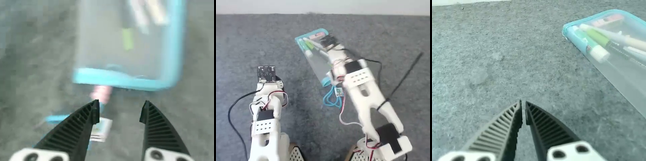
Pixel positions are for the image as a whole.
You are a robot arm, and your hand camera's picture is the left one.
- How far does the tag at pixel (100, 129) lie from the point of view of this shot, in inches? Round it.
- 8 in
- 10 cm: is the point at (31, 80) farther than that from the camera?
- Yes
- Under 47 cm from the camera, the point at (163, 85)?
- Yes
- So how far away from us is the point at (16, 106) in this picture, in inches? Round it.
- 8 in
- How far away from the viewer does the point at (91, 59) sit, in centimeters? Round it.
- 20 cm
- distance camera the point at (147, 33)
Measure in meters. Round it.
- 0.20 m
